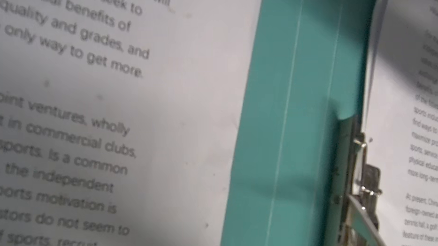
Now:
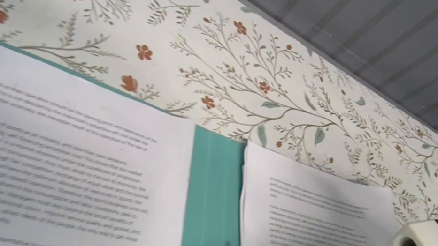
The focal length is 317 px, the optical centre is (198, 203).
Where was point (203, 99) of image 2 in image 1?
out of view
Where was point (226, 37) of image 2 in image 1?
out of view
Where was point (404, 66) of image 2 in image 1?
out of view
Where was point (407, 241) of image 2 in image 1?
moved
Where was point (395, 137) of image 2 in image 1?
out of view
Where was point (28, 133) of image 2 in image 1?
out of view
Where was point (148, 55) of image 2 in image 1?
out of view
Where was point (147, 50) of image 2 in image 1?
out of view
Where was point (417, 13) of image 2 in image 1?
out of view
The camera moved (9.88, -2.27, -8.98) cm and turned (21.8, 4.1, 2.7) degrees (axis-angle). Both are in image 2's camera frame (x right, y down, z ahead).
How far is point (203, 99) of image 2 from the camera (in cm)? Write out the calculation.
In image 1: out of view, so can't triangulate
Estimated depth ≈ 31.6 cm
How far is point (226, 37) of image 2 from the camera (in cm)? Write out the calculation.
In image 1: out of view, so can't triangulate
Estimated depth ≈ 36.2 cm
